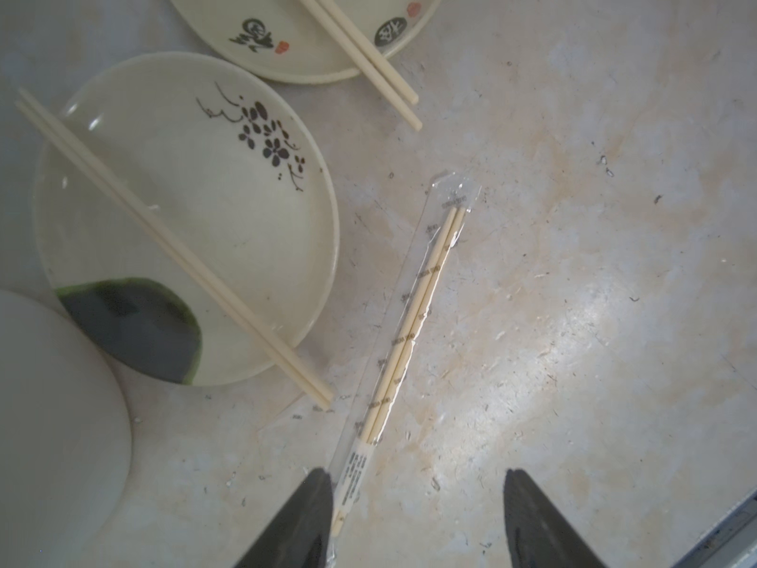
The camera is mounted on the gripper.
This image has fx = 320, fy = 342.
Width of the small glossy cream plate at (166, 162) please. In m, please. My estimate is 0.151m.
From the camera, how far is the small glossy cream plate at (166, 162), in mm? 158mm, roughly.
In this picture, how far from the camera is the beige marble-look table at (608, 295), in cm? Estimated at 18.0cm.
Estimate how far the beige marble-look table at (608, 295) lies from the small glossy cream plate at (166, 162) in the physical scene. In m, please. Around 0.243m.
